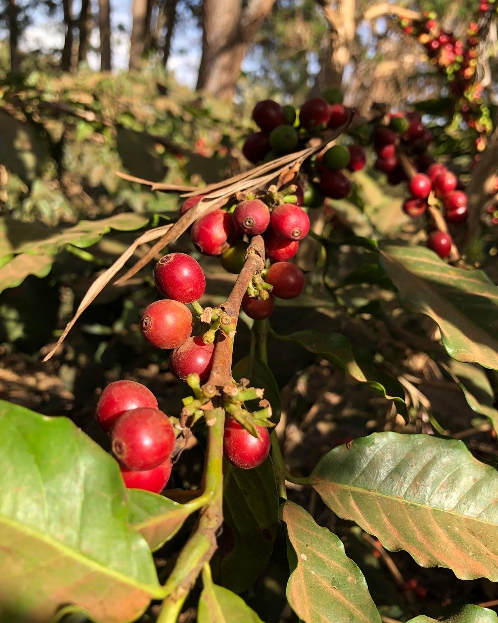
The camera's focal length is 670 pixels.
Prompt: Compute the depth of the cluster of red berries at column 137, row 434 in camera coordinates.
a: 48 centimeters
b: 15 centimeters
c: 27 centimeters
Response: b

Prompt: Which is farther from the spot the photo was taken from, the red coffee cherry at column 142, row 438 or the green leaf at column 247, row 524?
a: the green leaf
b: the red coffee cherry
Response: a

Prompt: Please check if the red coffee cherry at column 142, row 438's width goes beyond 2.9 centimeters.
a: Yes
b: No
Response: b

